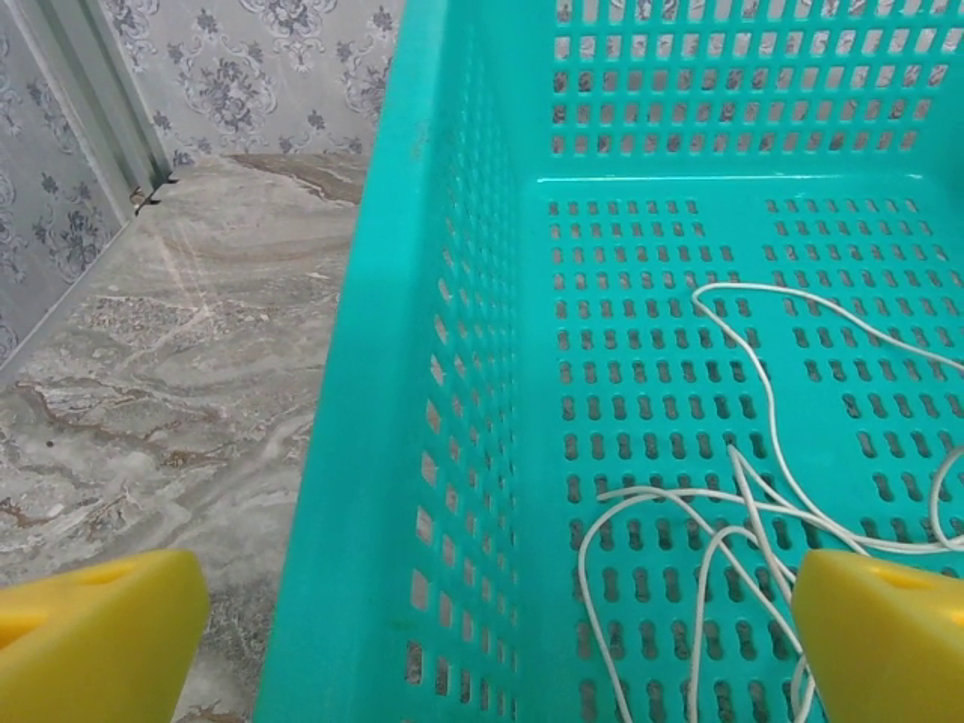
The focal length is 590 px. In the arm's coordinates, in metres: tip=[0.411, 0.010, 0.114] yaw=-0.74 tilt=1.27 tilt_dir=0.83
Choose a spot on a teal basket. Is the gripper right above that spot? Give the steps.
Teal basket: at (588, 161)
Going straight down, the gripper lands at: (500, 709)
Gap right in the image ≈ 0.046 m
Gap up in the image ≈ 0.242 m
Image right, in the arm's axes = (cos(yaw), sin(yaw)) = (cos(-0.74), sin(-0.74)) = (0.738, -0.674)
Image up, in the arm's axes = (-sin(yaw), cos(yaw)) = (0.674, 0.738)
Move = gap right × image right + gap up × image up = 0.046 × (0.738, -0.674) + 0.242 × (0.674, 0.738) = (0.197, 0.148) m
New position = tip + move = (0.411, 0.010) + (0.197, 0.148) = (0.608, 0.158) m
Distance to move = √(0.197² + 0.148²) = 0.246 m
Lined up (within 0.02 m)? 0.246 ≥ 0.02, so no
